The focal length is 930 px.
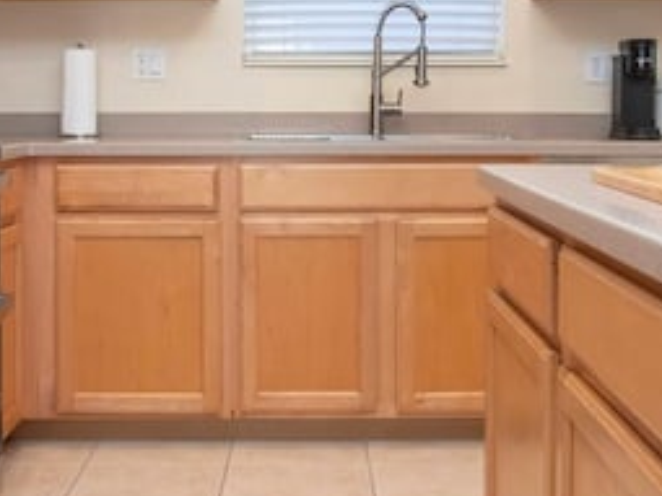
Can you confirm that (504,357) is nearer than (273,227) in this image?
Yes

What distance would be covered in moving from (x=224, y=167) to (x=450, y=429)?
107 centimetres

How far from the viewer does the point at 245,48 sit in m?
3.30

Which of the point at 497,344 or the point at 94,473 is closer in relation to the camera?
the point at 497,344

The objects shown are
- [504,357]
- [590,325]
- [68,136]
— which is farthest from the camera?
[68,136]

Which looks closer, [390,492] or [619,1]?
[390,492]

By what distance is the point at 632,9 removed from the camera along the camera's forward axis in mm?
3255

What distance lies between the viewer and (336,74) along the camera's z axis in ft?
10.9

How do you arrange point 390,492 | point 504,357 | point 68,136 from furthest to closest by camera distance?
point 68,136, point 390,492, point 504,357

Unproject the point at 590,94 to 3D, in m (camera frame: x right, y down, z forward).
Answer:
(0.94, -0.56, 3.31)

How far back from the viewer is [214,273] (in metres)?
2.85

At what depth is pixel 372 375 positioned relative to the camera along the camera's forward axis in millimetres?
2895

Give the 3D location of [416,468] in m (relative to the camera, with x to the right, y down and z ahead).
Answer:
(0.25, 0.62, 2.76)

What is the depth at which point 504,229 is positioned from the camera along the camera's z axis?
157cm

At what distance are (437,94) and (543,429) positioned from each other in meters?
2.14

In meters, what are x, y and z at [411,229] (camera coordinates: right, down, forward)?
(0.25, -0.06, 2.83)

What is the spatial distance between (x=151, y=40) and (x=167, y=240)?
854mm

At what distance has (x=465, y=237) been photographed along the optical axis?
283 cm

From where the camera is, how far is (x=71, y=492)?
103 inches

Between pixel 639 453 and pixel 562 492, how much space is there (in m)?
0.32

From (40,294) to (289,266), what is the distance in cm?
75

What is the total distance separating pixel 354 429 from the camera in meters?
2.98

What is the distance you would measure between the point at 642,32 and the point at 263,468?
6.53 ft
